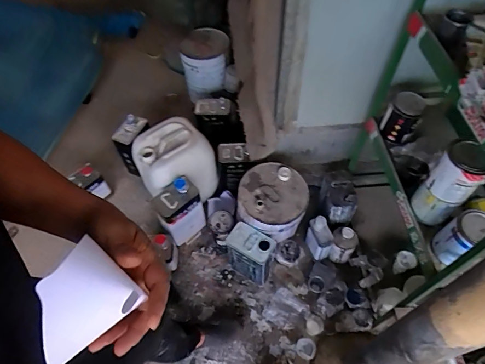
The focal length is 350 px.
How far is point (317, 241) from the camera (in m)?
1.392
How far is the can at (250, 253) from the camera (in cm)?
137.1
